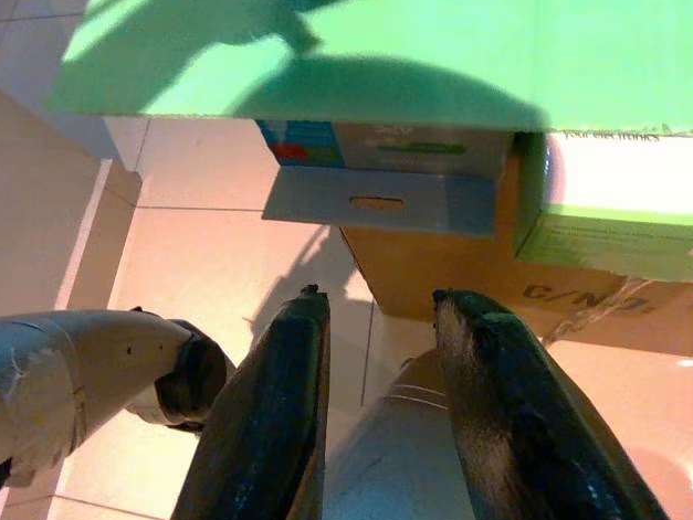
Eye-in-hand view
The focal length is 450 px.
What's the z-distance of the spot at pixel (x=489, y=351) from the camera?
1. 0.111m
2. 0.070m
2
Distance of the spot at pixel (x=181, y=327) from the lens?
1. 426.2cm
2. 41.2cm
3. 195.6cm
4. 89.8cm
2
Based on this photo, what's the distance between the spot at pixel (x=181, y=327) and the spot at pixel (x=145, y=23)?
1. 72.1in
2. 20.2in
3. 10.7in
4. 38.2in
3
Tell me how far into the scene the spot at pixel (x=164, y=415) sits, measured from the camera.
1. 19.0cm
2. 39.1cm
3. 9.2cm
2
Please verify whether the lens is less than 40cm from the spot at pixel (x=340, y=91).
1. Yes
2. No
1
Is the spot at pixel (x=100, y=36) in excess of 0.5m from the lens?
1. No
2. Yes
1
